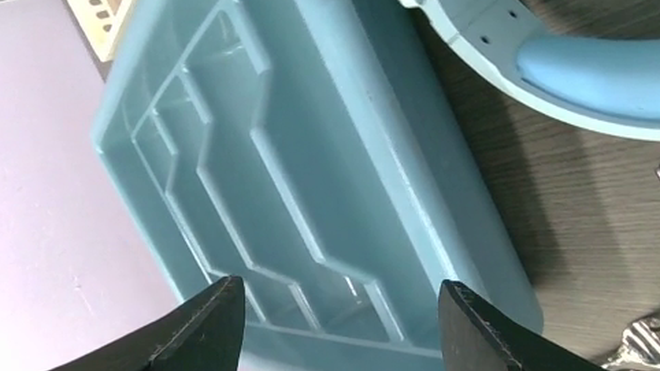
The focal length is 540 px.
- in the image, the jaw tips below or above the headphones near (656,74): Below.
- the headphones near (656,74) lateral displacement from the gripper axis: Right 101 mm.
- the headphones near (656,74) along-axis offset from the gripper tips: 63 mm.
